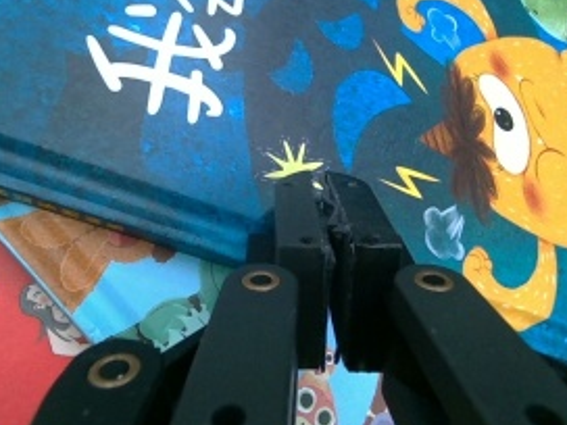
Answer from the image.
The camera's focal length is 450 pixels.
Prompt: Which is at a greater distance from the camera, the point at <76, 319> or the point at <334, 146>?
Response: the point at <334, 146>

Prompt: What distance separates the point at <222, 146> from the camera? A rough figure will do. Say it as you would aloud.
Response: eleven centimetres

Prompt: Nearer to camera: the point at <284, 53>, or the point at <86, 71>?
Response: the point at <86, 71>

Prompt: Estimate how far the point at <76, 319> lies from the point at <334, 146> in the physical scene. A rough figure will do. Say it as you would aloud.
Response: eight centimetres

